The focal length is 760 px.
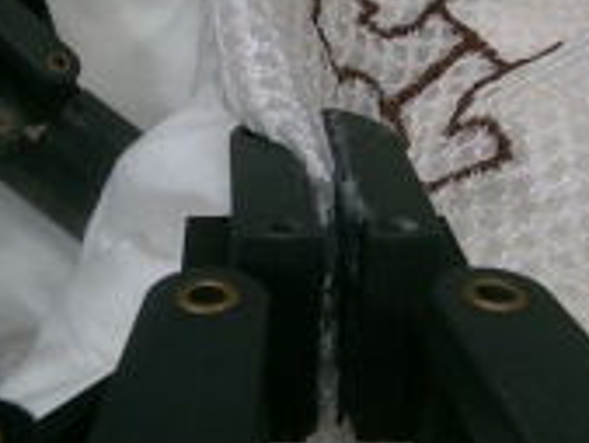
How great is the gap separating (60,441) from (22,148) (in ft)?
0.34

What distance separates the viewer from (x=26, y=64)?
0.489ft

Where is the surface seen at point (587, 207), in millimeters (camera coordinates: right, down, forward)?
(49, -3, 129)

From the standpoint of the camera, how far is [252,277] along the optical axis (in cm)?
7.9

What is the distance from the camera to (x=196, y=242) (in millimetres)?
86

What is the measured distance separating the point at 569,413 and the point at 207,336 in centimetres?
2.9

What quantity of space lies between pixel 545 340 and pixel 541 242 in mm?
65

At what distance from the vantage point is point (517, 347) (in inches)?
2.59

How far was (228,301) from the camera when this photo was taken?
71 millimetres

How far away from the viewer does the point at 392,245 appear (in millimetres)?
76

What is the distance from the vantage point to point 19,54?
14.8 cm

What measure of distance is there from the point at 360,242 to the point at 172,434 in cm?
3.1

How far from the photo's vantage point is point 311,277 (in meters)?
0.08

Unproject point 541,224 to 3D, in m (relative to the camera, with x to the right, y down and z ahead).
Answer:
(0.041, 0.000, 0.129)

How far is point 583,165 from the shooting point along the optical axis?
131 millimetres

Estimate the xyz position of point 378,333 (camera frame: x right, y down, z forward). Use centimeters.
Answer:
(0.8, 1.1, 7.9)
